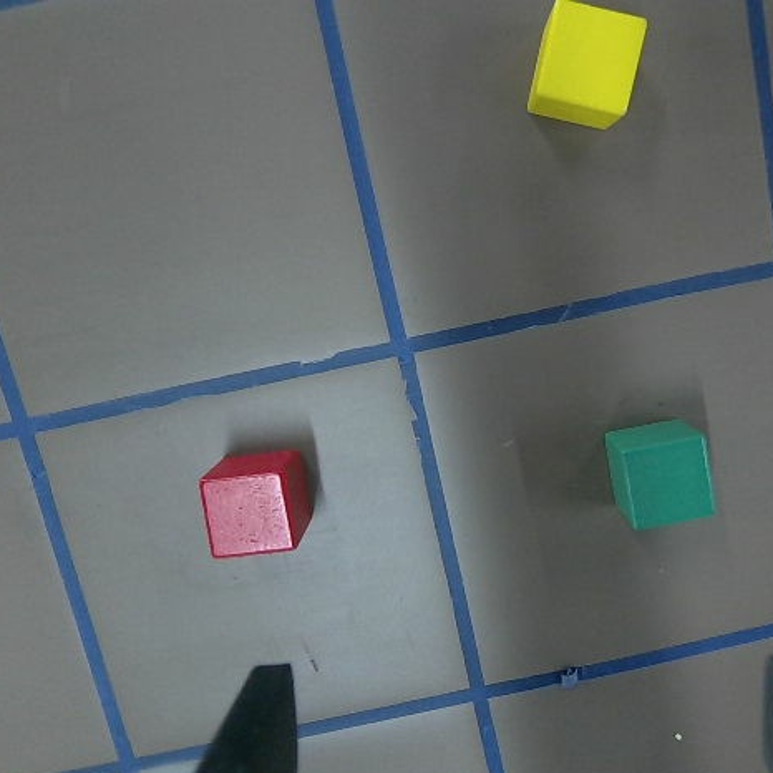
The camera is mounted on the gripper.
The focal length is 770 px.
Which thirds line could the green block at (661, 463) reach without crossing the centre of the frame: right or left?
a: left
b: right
b

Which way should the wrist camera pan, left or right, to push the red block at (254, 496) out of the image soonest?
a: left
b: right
b

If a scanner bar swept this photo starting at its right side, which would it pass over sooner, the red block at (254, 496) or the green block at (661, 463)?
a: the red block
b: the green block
b

